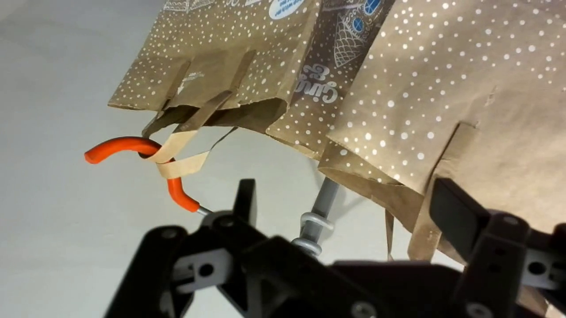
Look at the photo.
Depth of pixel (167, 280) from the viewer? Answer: 88 millimetres
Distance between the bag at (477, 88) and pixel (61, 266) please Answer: 830 millimetres
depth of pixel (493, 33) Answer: 262 millimetres
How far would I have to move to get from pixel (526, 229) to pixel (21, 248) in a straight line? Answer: 928 millimetres
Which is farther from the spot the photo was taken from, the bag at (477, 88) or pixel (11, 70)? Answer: pixel (11, 70)
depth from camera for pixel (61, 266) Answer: 704 millimetres
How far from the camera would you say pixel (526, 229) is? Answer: 112 millimetres
